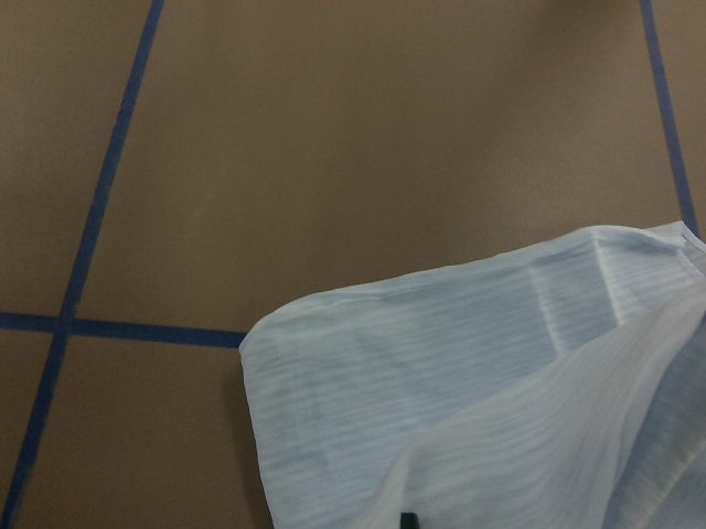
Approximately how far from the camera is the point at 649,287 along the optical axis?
32.7 cm

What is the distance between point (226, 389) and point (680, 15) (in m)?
0.462

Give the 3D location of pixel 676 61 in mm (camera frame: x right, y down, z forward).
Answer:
(257, -164, 405)

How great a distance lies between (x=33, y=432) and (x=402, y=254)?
9.39 inches

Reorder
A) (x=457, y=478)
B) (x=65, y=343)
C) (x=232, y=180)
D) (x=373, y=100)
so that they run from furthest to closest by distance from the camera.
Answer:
(x=373, y=100), (x=232, y=180), (x=65, y=343), (x=457, y=478)

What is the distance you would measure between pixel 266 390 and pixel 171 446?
6.0 centimetres

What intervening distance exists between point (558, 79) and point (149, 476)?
0.390 meters

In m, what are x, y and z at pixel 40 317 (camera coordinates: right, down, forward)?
(-0.190, 0.031, 0.310)

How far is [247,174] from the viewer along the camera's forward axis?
35.3 centimetres

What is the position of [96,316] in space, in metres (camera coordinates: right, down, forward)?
(-0.157, 0.030, 0.312)

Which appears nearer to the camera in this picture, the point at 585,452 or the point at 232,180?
the point at 585,452

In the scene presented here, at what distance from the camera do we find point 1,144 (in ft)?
1.163

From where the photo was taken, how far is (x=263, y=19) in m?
0.404

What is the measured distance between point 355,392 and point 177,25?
0.313 meters

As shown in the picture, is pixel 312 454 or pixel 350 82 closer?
pixel 312 454

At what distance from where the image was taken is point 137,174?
35.0 cm

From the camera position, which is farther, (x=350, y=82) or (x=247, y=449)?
(x=350, y=82)

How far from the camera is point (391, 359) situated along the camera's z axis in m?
0.304

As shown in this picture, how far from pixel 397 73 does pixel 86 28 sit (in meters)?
0.243

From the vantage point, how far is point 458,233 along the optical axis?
0.343 meters

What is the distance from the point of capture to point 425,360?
306 millimetres

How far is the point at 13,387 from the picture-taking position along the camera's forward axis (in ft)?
0.965

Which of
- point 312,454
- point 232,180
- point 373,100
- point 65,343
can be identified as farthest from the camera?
point 373,100
